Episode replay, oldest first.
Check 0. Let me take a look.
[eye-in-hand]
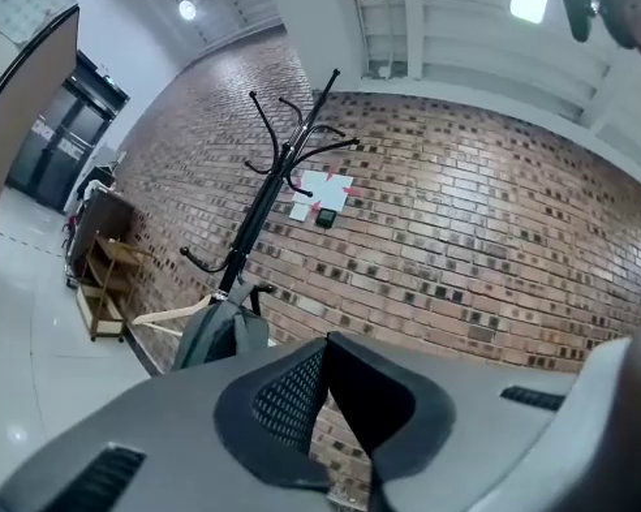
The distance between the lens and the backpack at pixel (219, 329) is 34.9 cm.
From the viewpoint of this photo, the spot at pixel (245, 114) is 148.6 cm away.
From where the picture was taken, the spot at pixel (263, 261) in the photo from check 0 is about 100.8 cm away.
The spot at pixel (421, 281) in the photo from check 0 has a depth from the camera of 77.1 cm.
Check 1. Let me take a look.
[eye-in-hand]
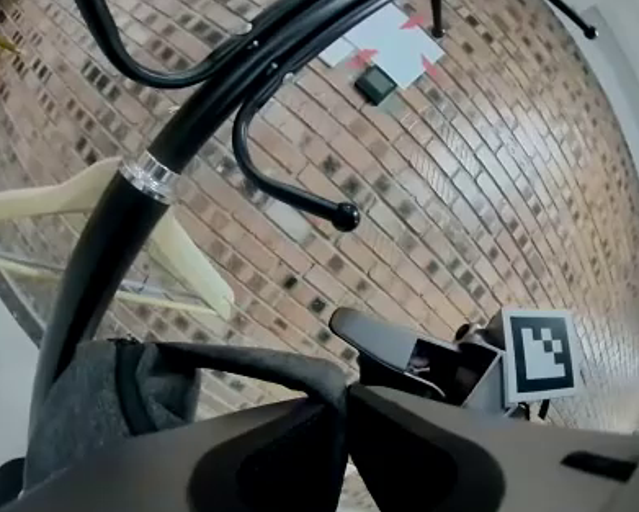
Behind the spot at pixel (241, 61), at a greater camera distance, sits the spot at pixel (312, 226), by 48.8 cm.
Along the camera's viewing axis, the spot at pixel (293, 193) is 17.4 cm out.
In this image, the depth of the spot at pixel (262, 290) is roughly 65.5 cm.
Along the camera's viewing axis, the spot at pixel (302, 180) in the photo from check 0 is 107.7 cm out.
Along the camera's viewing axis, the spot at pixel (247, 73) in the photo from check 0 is 183.9 cm out.
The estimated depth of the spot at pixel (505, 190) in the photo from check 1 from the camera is 65.9 cm.
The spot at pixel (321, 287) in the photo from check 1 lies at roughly 66.5 cm from the camera.
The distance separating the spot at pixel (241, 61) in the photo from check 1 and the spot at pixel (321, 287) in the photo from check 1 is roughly 56.5 cm.
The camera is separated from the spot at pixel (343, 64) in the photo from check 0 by 107.2 cm.
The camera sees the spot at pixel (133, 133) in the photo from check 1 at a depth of 55.9 cm.
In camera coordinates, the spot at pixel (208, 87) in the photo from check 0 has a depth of 209.8 cm.
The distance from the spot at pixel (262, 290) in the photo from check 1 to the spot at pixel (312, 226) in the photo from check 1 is 21.8 cm.
